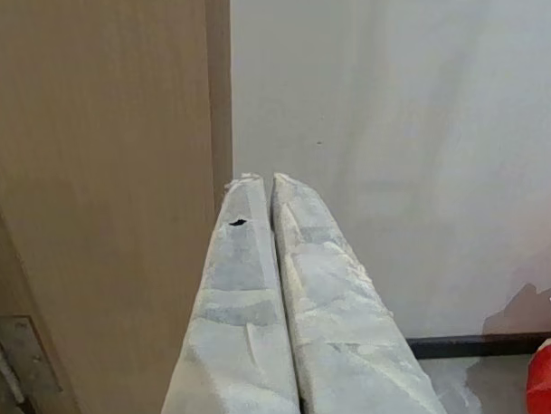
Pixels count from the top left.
**In the actual world, pixel column 80, row 198 is how far from pixel column 342, row 29? Use metres. Round it.**
0.29

**So how far is pixel column 116, row 19 from pixel column 413, row 44? Use metres. Round it.**
0.32

**How big is the depth gap between pixel column 422, row 45 and pixel column 116, row 19? Use metres. Round it.**
0.22

**Pixel column 342, row 29 or pixel column 80, row 198: which one is nearer the camera?**
pixel column 80, row 198

**What is the true 3D distance from pixel column 422, row 45 to pixel column 94, row 370? Use metres. Round it.**
0.48

**What's the camera's distance to pixel column 94, row 370? Use metres. Round it.**
0.63

